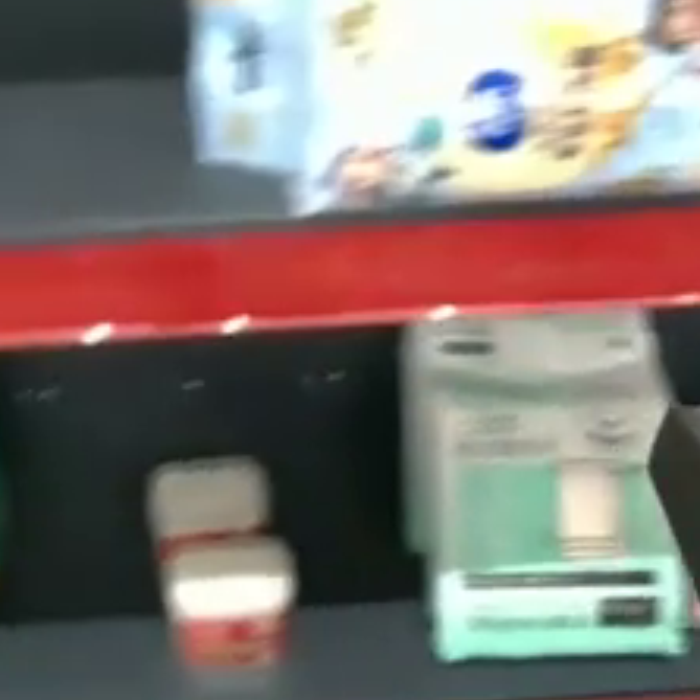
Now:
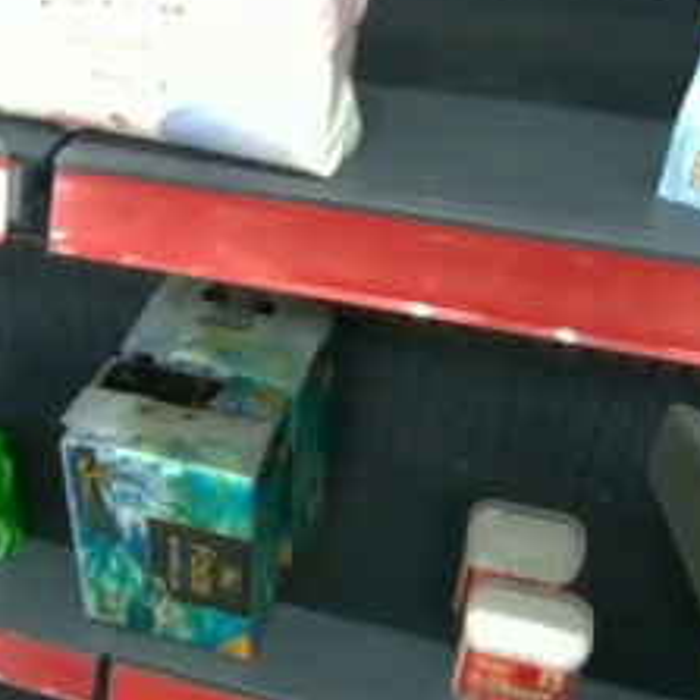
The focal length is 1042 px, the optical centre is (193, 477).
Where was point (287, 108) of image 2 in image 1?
out of view
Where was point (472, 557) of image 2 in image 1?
[160, 529]
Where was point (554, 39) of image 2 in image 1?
[79, 0]
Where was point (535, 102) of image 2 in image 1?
[69, 78]
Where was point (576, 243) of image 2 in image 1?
[127, 237]
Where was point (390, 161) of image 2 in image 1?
out of view
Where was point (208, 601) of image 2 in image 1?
out of view
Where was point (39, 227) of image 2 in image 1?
out of view
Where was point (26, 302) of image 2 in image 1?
out of view
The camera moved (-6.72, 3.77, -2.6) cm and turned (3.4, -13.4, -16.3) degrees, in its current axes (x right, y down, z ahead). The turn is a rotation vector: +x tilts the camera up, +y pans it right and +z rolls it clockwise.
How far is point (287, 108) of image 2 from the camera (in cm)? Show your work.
In image 1: out of view, so can't triangulate
Depth ≈ 46.3 cm
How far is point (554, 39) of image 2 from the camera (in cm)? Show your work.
In image 1: (79, 0)
Lens distortion: small
Corrected for the turn = (79, 0) rotated by (-3.4, 13.4, 16.3) degrees = (450, 87)
Shift in x = 450 - 554 = -104 px
Pixels from centre = 450 - 193 = 257 px
Depth = (focal length × move right - pixels from centre × move ahead) / shift = (1042 × (-6.72) - 257 × (-2.6)) / (-104) = (-7002.24 - (-668.2)) / (-104) = -6334.04 / (-104) = 60.9 cm
